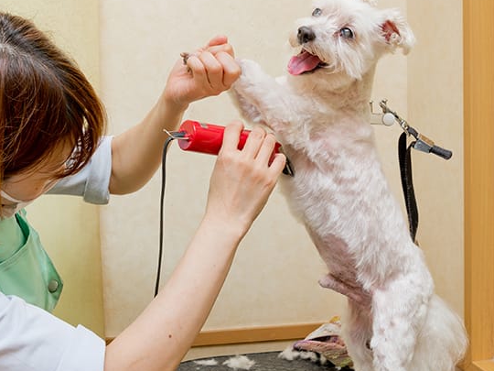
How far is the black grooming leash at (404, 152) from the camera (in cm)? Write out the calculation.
Endpoints: (374, 112), (417, 242)
True size ≈ 24.6 cm
Size in pixels = √((417 − 374)² + (242 − 112)²) = 137 px
Focal length ≈ 590 px
Distance = focal length × true size ÷ size in pixels = 590 × 24.6 ÷ 137 = 105.9 cm
